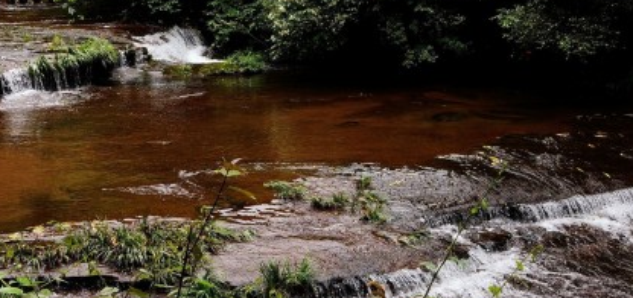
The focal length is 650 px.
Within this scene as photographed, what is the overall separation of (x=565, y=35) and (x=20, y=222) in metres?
9.09

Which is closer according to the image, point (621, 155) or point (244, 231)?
point (244, 231)

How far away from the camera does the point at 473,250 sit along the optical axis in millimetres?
6537

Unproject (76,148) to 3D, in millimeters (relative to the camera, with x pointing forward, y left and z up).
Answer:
(9014, 3338, 15)

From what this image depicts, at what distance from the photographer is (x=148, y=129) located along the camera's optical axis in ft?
33.0

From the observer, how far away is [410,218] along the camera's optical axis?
692cm

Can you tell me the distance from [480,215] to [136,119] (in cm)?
609

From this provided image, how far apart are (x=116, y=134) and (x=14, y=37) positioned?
6.98 m

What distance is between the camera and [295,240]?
20.6 feet

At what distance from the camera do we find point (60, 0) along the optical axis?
21.4 metres

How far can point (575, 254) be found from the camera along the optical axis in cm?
664

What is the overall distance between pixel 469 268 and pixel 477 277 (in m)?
0.12

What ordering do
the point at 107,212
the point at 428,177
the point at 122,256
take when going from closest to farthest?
the point at 122,256 → the point at 107,212 → the point at 428,177

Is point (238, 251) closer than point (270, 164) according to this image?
Yes

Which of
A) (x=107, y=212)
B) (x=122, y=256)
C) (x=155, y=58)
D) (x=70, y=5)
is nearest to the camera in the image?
(x=122, y=256)

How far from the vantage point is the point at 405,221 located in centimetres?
685

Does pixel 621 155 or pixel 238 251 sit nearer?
pixel 238 251

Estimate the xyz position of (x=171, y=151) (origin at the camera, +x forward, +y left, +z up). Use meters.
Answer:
(8.95, 2.01, -0.03)

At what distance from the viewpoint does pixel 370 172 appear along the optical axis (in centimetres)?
809

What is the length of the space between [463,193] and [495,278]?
5.00ft

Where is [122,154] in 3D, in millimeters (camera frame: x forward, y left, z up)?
(8797, 2633, -67)

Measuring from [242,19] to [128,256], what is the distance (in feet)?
39.2

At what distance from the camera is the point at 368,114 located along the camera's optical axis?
11.2 metres
